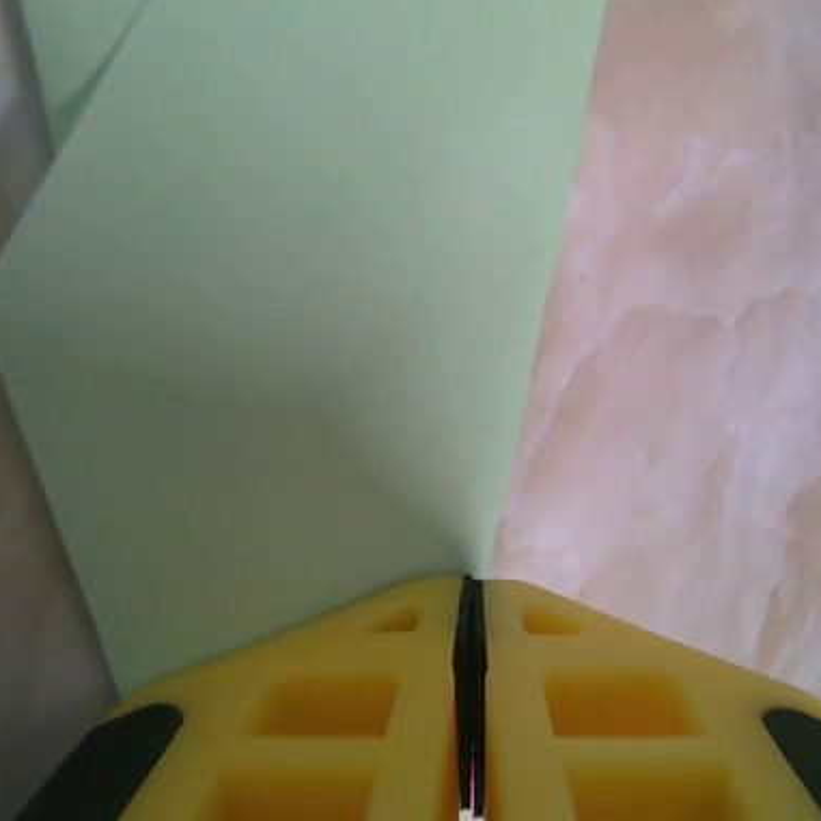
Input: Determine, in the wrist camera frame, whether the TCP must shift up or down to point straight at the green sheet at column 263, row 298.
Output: up
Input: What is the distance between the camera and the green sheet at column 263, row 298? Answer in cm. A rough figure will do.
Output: 7
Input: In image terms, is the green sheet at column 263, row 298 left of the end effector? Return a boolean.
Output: true
